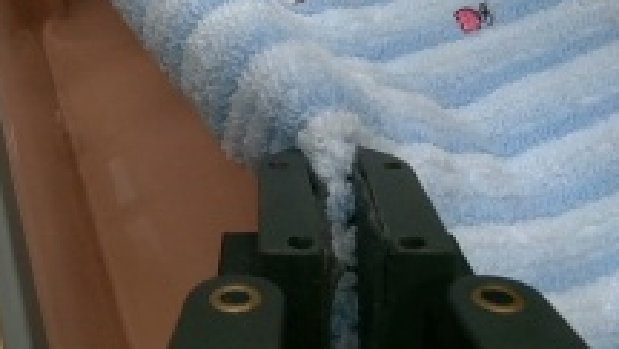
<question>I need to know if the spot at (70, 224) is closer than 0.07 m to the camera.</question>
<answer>no</answer>
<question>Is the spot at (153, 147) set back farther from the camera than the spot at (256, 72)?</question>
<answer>yes</answer>
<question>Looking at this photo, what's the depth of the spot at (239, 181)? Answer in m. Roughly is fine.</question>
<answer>Relative to the camera, the spot at (239, 181) sits at a depth of 0.22 m.</answer>
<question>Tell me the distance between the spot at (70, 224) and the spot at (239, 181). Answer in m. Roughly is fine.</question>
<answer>Measured in 3D, the distance from the spot at (70, 224) to the spot at (239, 181) is 0.06 m.</answer>
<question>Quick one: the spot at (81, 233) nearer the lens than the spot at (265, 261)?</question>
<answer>no</answer>
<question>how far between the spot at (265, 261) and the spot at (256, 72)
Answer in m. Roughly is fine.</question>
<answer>Measured point to point, the spot at (265, 261) and the spot at (256, 72) are 0.06 m apart.</answer>
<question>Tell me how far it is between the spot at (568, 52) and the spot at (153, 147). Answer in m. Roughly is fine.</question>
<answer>Taking depth into account, the spot at (568, 52) and the spot at (153, 147) are 0.14 m apart.</answer>
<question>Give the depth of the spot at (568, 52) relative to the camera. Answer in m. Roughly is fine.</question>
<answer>The spot at (568, 52) sits 0.18 m from the camera.</answer>
